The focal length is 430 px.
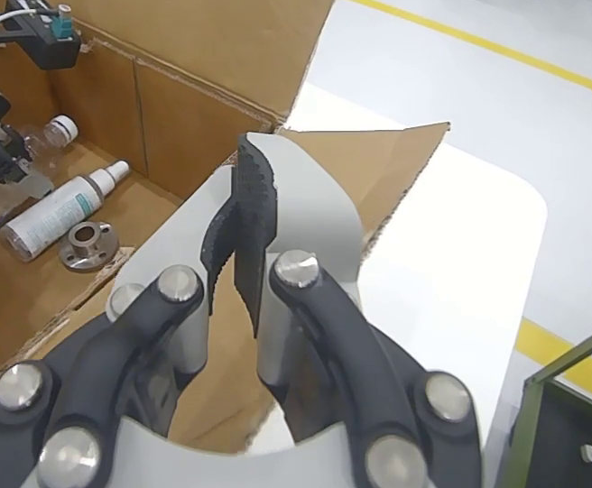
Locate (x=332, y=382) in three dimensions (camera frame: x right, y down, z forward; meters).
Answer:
(0.005, 0.023, 0.076)

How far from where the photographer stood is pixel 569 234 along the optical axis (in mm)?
1420

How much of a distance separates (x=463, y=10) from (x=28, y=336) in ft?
8.38

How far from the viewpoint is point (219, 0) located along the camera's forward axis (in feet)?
1.01

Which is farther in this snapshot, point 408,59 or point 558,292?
point 408,59

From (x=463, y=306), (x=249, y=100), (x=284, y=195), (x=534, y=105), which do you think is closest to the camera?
(x=284, y=195)

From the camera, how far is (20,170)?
343 millimetres

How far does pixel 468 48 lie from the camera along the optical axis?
6.590ft

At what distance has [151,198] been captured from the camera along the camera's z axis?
455 millimetres

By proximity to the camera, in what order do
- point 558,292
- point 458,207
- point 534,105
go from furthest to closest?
point 534,105
point 558,292
point 458,207

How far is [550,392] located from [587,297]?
48.2 cm

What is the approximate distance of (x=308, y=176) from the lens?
10.6 centimetres

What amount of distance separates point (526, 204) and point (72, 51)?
515 mm

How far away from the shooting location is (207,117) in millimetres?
360

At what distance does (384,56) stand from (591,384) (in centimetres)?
139.5

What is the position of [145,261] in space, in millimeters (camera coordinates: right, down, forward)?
(-33, 4, 91)

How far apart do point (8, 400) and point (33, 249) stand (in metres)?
0.36

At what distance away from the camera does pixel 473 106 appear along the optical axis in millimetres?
1736

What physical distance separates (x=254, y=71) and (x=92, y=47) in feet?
0.57

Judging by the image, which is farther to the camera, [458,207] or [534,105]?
[534,105]

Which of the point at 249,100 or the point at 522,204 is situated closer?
the point at 249,100

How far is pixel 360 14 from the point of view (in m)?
2.06

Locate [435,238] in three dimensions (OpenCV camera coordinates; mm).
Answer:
(145, -5, 485)
